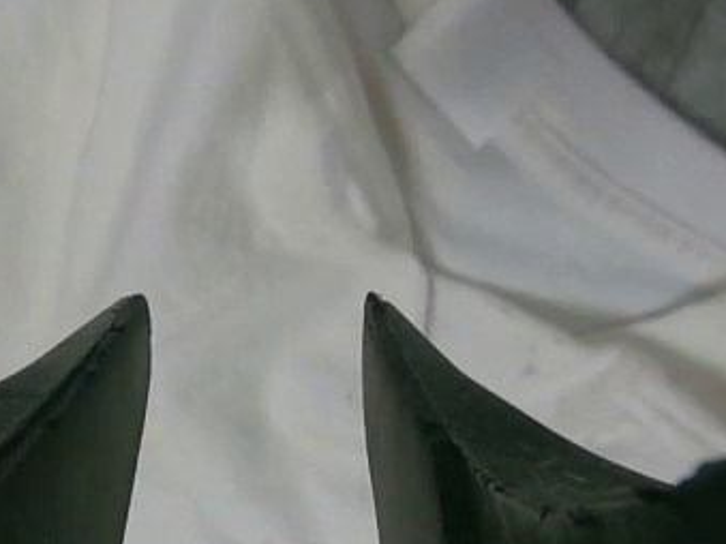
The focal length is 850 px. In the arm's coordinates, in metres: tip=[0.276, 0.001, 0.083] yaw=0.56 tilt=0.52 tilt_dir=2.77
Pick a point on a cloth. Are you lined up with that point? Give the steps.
Cloth: at (277, 82)
Going straight down, the gripper lands at: (360, 165)
Offset right in the image ≈ -0.022 m
Offset up in the image ≈ 0.020 m
Image right, in the arm's axes = (cos(yaw), sin(yaw)) = (cos(0.56), sin(0.56)) = (0.847, 0.531)
Image up, in the arm's axes = (-sin(yaw), cos(yaw)) = (-0.531, 0.847)
Move = offset right × image right + offset up × image up = -0.022 × (0.847, 0.531) + 0.020 × (-0.531, 0.847) = (-0.029, 0.005) m
New position = tip + move = (0.276, 0.001) + (-0.029, 0.005) = (0.247, 0.006) m
Length of the move = √((-0.029)² + 0.005²) = 0.029 m
Lined up (within 0.02 m)? 0.029 ≥ 0.02, so no
